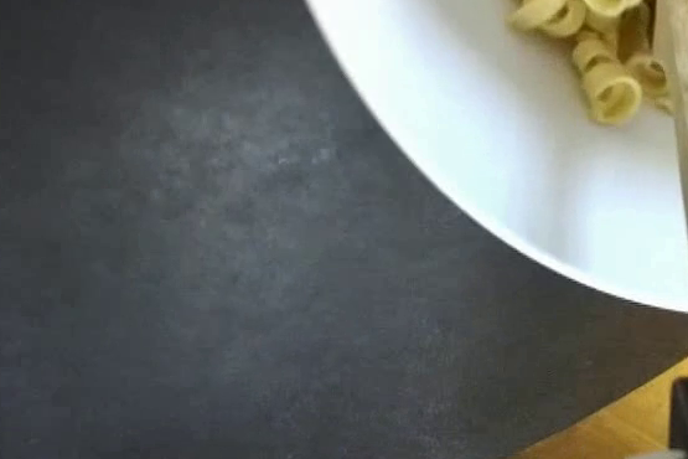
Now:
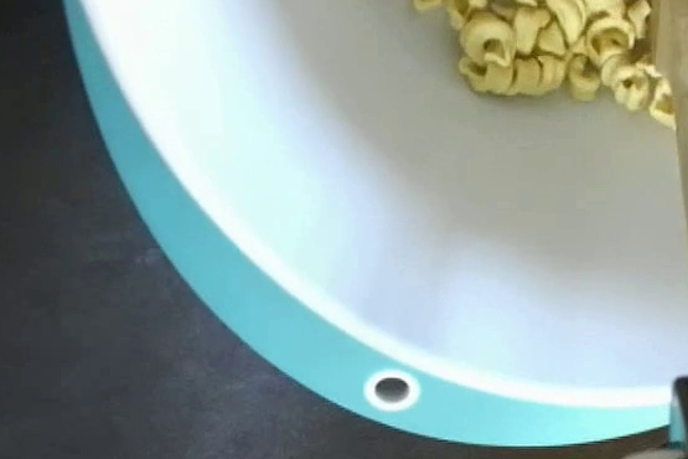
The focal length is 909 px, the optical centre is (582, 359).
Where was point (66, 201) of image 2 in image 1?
[239, 116]
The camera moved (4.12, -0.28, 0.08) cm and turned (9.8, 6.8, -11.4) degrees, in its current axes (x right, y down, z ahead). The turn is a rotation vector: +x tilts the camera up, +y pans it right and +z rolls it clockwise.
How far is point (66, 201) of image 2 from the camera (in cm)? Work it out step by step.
In image 1: (239, 116)
Lens distortion: small
Corrected for the turn = (239, 116) rotated by (-9.8, -6.8, 11.4) degrees = (167, 194)
Disparity in x = 167 − 66 = 101 px
Pixels from centre = 167 − 582 = -415 px
Depth = (focal length × move right − pixels from centre × move ahead) ÷ disparity = (909 × 4.12 − (-415) × 0.08) ÷ 101 = (3745.08 − (-33.2)) ÷ 101 = 3778.28 ÷ 101 = 37.4 cm
